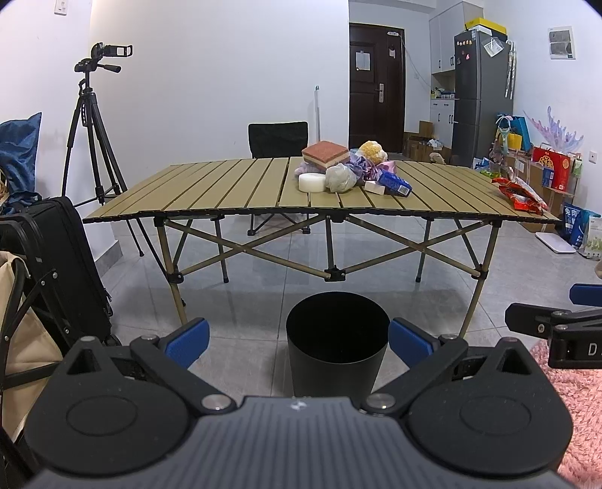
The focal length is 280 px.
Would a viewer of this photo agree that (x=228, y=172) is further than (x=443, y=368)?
Yes

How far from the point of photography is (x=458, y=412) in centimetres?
5.0

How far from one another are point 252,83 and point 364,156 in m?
1.689

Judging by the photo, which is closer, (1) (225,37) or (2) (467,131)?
(1) (225,37)

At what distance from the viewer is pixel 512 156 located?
5.700 feet

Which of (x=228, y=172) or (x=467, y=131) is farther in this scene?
(x=467, y=131)

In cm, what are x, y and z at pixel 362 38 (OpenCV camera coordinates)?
(96.1, -332.5, 336.2)

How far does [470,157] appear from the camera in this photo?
254.8 centimetres

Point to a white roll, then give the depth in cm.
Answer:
[311, 182], 58.2 cm

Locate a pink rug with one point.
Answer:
[576,406]

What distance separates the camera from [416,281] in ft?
3.741

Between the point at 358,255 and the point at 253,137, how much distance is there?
0.954m

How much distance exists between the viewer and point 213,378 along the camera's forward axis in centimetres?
73.3

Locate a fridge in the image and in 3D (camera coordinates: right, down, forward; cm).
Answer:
[480,94], at (188.4, -164.7, 214.9)

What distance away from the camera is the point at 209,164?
0.952 m

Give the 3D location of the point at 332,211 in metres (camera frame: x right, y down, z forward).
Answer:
(0.059, -0.074, 0.507)

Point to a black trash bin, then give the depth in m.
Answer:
(338,344), 0.709 m

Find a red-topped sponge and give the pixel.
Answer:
[326,153]

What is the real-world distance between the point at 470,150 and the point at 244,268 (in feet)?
8.986

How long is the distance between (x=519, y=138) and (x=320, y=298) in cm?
277.9

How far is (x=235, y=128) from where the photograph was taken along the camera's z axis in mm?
2015

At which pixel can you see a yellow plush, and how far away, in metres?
(371, 151), 0.624 metres

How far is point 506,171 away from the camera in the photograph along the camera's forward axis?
7.129 ft
